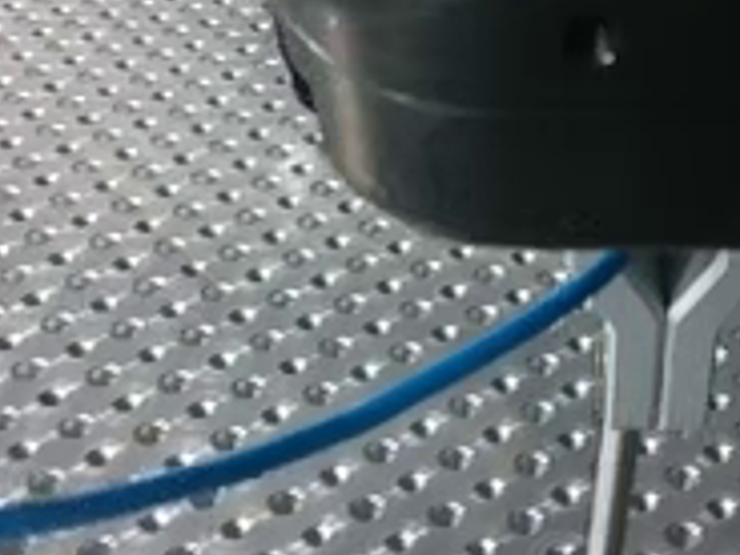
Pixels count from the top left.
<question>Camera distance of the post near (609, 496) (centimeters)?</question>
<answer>25.7cm.</answer>
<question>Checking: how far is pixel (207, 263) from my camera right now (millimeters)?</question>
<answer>391mm.</answer>
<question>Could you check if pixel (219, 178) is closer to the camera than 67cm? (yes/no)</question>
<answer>Yes.</answer>
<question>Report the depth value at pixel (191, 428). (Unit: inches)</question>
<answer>13.1in.</answer>
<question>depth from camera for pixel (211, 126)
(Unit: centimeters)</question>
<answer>45.6cm.</answer>
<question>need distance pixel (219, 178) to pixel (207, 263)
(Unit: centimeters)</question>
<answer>4.7cm.</answer>
